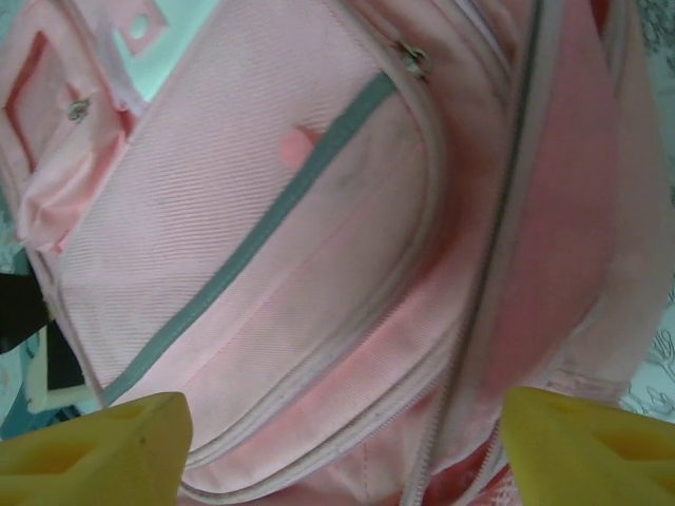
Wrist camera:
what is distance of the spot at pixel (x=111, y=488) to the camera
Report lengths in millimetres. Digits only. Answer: 62
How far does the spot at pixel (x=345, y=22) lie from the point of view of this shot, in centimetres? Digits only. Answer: 14.2
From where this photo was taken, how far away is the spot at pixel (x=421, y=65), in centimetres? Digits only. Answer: 13.7
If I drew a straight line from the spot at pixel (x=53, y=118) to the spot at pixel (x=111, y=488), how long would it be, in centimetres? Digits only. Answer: 27.9
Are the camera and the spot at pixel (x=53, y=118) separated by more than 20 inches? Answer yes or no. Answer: No.
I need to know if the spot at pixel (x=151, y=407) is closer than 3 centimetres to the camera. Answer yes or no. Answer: No.
